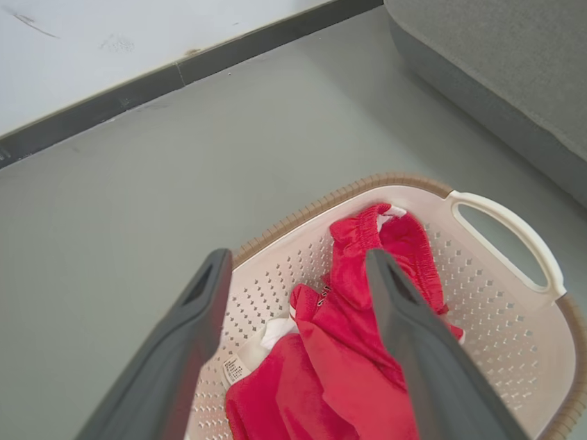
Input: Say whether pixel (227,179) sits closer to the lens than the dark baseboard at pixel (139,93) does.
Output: Yep.
